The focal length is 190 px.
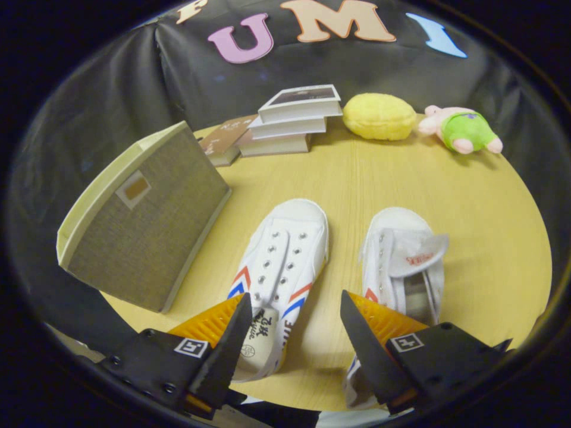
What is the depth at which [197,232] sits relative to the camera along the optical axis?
0.296 meters

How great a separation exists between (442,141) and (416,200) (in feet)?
0.835

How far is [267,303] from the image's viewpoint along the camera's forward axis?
157 millimetres

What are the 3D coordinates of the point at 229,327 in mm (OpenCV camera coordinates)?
(-32, 71, 88)

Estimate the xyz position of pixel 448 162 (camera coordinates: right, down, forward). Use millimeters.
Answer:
(315, -121, 269)

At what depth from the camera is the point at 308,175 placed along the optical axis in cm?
34.0

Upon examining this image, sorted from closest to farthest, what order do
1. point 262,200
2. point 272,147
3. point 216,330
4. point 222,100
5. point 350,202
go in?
1. point 216,330
2. point 350,202
3. point 262,200
4. point 272,147
5. point 222,100

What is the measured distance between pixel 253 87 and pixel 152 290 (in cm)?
89.3

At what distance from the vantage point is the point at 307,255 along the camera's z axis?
184 millimetres

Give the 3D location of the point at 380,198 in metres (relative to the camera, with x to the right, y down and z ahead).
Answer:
(0.140, -0.028, 0.263)

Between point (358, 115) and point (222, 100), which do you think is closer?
point (358, 115)

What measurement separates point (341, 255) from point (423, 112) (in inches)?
28.85

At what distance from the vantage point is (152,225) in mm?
208

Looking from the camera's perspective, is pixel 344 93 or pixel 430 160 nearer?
pixel 430 160

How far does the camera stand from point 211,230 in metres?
0.309

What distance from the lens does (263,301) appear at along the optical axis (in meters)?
0.158

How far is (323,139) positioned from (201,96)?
2.501ft

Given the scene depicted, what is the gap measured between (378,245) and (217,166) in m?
0.409

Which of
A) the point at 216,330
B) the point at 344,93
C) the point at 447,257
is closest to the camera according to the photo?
the point at 216,330

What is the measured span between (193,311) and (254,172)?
0.312 metres

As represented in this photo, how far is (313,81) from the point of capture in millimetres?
593

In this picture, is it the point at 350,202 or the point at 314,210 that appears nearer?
the point at 314,210

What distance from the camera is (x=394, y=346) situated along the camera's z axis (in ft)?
0.176
